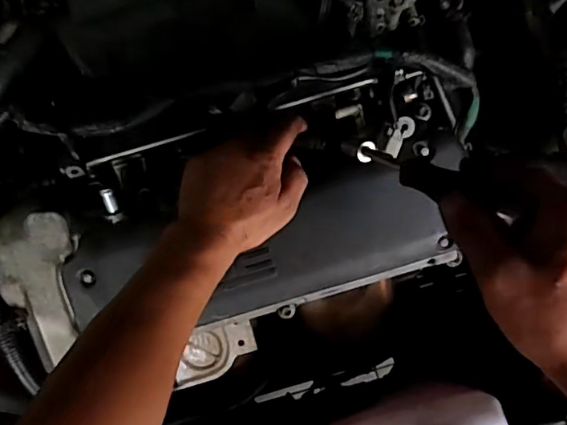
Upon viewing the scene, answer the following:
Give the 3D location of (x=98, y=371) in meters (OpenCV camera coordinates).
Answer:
(-0.109, 0.093, 0.301)

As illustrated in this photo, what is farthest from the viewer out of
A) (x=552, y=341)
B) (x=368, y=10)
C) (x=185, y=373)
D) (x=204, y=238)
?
(x=185, y=373)

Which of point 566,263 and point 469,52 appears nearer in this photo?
point 566,263

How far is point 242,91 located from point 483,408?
1.279ft

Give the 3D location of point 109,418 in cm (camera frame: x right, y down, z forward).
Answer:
(-9.9, 11.7, 29.1)

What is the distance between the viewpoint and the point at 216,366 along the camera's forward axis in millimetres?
613

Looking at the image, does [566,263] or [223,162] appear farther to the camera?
[223,162]

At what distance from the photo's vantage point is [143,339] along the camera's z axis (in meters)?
0.34

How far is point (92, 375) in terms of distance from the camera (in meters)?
0.30

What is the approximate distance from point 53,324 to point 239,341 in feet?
0.69

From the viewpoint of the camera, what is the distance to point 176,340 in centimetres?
35.7

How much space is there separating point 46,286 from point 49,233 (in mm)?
52

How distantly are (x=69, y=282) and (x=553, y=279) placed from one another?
413 millimetres

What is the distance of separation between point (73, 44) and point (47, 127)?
0.290 ft

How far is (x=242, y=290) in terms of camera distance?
50.5cm

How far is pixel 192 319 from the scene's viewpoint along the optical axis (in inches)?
15.03

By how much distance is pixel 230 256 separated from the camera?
442 millimetres

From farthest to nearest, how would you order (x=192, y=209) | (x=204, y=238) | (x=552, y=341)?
(x=192, y=209)
(x=204, y=238)
(x=552, y=341)

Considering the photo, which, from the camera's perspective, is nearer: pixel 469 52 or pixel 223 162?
pixel 223 162

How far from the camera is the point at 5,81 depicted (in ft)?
1.67

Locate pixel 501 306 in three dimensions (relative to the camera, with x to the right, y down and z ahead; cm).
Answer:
(11.6, 5.1, 28.6)

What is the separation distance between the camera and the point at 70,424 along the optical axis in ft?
0.90

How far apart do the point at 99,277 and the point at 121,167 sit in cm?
12.2
